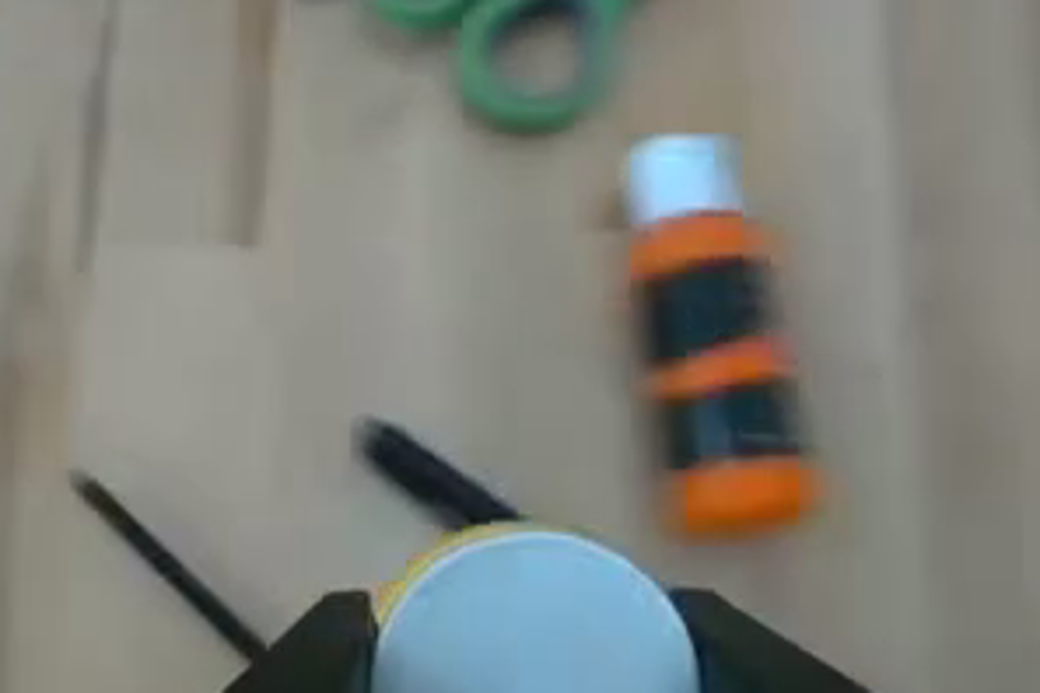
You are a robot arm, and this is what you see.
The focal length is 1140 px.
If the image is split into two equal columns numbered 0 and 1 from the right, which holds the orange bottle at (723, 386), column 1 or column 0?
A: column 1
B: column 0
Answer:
B
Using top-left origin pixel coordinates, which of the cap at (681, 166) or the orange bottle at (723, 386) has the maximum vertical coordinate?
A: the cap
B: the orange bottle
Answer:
B
